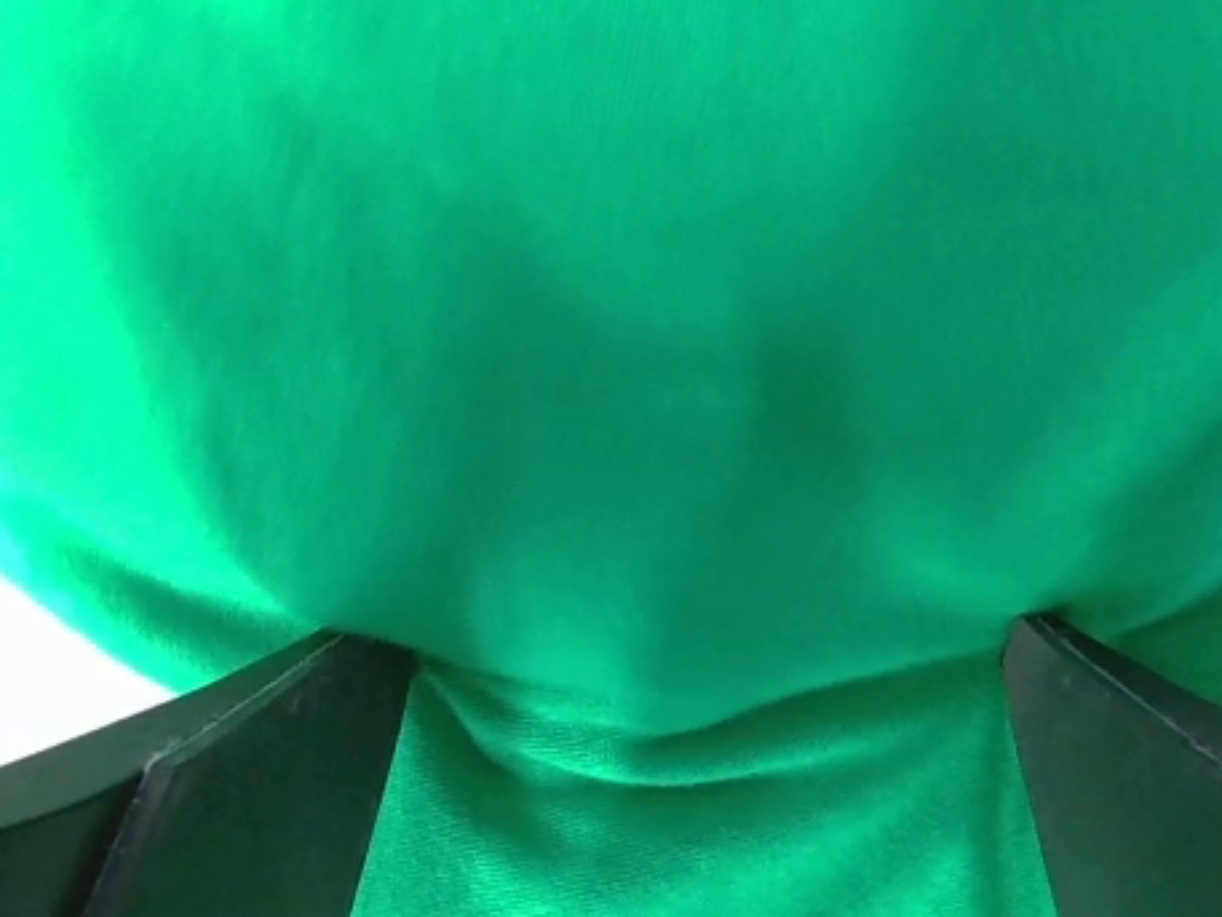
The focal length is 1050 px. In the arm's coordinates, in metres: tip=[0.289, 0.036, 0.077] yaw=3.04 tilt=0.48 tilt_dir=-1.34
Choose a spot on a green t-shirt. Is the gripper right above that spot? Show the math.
Green t-shirt: at (667, 298)
Going straight down, the gripper lands at: (701, 630)
Error right in the image ≈ -0.002 m
Error up in the image ≈ 0.051 m
Image right, in the arm's axes = (cos(yaw), sin(yaw)) = (cos(3.04), sin(3.04)) = (-0.995, 0.101)
Image up, in the arm's axes = (-sin(yaw), cos(yaw)) = (-0.101, -0.995)
Move = error right × image right + error up × image up = -0.002 × (-0.995, 0.101) + 0.051 × (-0.101, -0.995) = (-0.003, -0.051) m
Goal = tip + move = (0.289, 0.036) + (-0.003, -0.051) = (0.286, -0.015) m
Distance to move = √((-0.003)² + (-0.051)²) = 0.051 m
Lined up (within 0.02 m)? 0.051 ≥ 0.02, so no
